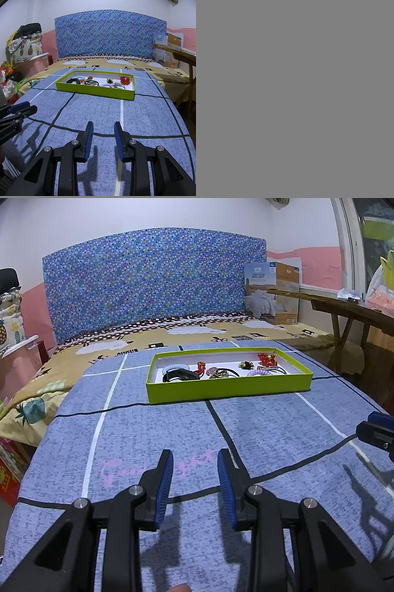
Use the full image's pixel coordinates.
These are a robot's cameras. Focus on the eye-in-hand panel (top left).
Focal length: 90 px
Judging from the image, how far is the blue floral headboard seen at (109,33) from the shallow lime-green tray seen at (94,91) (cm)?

138.7 centimetres

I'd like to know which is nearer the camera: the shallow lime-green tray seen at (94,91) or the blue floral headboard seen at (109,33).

the shallow lime-green tray

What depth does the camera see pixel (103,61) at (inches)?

41.7 inches

